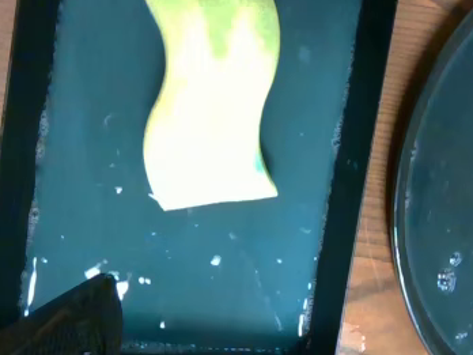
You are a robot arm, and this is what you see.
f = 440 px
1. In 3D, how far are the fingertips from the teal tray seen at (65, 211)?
about 20.0 cm
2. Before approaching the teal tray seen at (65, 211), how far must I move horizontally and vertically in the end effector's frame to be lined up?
13.1 cm to the left, 7.1 cm down
